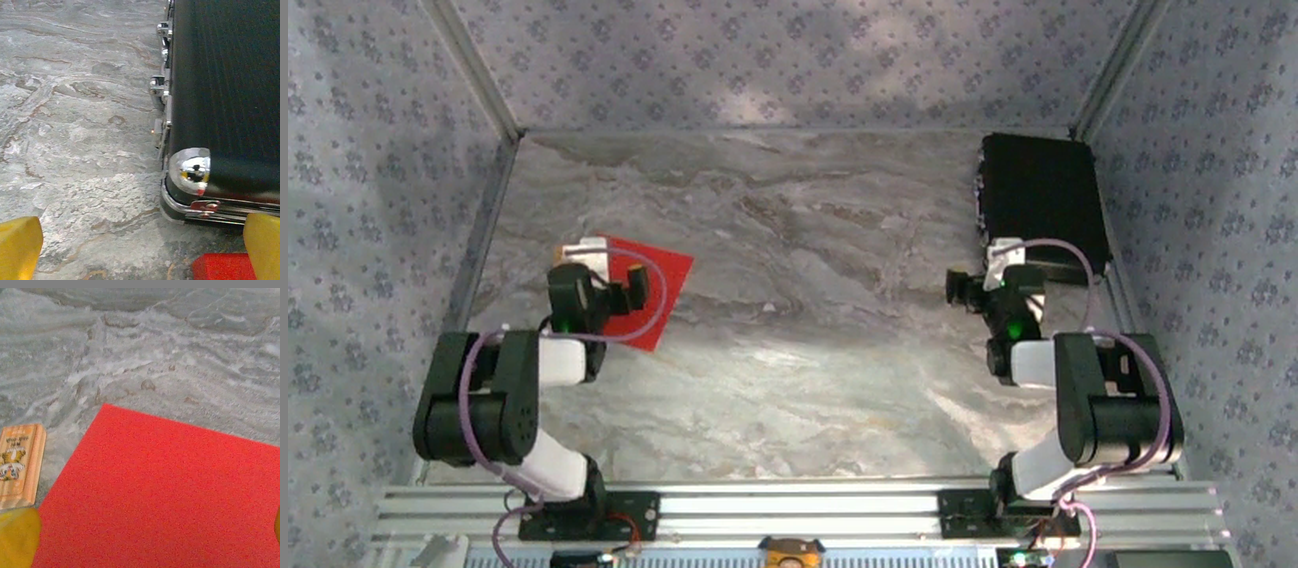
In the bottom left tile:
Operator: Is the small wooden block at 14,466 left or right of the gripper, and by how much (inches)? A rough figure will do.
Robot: 4 to the left
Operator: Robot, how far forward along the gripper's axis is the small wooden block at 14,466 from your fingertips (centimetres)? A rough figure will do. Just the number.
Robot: 6
